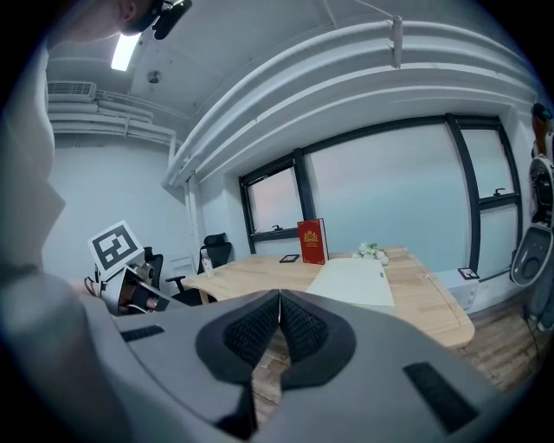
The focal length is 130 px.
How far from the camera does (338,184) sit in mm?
1194

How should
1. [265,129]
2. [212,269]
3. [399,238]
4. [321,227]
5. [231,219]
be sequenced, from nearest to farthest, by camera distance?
[321,227] < [212,269] < [399,238] < [265,129] < [231,219]

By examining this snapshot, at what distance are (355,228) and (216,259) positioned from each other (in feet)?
5.168

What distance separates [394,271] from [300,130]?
1.230 metres

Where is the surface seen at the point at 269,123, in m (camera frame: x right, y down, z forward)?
(-0.090, -0.994, 1.088)

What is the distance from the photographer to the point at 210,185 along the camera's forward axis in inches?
69.07

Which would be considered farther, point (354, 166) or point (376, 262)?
point (354, 166)

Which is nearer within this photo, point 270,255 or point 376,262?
point 376,262

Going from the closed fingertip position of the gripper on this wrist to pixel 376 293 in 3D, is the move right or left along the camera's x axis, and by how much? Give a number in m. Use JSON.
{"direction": "right", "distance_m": 0.260}

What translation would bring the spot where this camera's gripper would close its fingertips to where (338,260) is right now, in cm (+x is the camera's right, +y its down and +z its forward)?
(28.6, 11.5, 46.0)

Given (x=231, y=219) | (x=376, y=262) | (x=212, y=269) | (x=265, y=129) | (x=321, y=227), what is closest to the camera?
(x=376, y=262)

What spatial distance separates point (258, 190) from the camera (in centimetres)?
170.6

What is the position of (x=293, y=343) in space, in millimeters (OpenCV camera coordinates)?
(11, 89, 78)

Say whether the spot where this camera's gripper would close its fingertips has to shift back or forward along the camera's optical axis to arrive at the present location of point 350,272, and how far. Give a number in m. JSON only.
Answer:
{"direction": "forward", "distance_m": 0.323}

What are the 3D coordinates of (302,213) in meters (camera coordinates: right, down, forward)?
(0.248, -0.121, 1.351)

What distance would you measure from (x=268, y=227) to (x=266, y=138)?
1.048 metres

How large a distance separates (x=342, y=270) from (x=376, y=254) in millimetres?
235

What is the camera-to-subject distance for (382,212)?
100.7 centimetres

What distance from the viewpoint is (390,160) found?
0.905 m

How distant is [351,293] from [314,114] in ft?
4.308

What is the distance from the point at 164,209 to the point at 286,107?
2208 mm

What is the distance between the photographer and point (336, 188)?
1.212m

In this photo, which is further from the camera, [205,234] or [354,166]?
[205,234]

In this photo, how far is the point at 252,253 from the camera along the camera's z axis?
1.795 metres

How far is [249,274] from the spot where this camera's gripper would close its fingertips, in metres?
0.746

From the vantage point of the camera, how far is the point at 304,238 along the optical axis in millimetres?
816

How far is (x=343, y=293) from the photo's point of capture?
1.021ft
